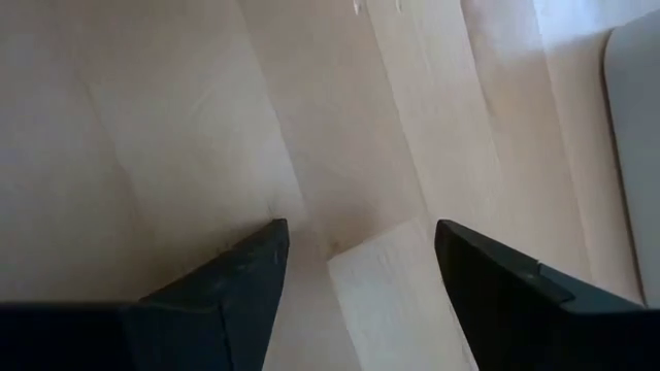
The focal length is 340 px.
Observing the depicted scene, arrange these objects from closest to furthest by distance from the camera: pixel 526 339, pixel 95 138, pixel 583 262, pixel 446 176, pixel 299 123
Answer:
pixel 526 339
pixel 95 138
pixel 299 123
pixel 446 176
pixel 583 262

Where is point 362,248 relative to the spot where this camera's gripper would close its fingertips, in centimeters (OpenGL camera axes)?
(0.2, -0.5, -1.3)

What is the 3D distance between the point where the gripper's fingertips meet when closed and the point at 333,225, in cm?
1.4

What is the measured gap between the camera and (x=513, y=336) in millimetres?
69

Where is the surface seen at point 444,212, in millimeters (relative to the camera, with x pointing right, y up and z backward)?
(48, -11, -137)

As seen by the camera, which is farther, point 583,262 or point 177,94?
point 583,262

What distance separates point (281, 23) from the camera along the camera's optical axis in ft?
0.368

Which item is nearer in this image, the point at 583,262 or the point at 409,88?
the point at 409,88

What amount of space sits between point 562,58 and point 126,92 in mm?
194

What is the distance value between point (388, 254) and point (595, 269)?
12.8 centimetres

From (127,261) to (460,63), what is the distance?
5.65 inches

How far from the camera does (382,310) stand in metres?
0.125

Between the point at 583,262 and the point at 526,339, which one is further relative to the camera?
the point at 583,262

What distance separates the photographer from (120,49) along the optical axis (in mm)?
94

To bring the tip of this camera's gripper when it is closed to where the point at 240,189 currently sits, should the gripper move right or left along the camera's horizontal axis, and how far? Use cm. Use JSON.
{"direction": "left", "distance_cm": 3.9}

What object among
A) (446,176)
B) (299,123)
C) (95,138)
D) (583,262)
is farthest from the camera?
(583,262)

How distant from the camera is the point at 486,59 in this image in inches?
5.80

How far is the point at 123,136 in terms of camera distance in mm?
94

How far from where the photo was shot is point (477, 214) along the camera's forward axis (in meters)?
0.144

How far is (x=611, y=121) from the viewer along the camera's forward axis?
18.2 cm

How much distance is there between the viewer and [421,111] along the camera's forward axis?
0.133 meters

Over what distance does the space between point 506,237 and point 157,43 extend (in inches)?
6.13

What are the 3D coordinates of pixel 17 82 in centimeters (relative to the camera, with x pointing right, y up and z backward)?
(-8.1, 2.6, -8.6)

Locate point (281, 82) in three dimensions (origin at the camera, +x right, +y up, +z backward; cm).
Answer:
(-1.6, 3.4, -11.2)

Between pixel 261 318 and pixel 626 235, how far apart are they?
21.2 centimetres

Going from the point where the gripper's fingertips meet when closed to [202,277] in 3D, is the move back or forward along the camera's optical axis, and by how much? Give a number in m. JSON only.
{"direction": "back", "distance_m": 0.041}

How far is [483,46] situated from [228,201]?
127 millimetres
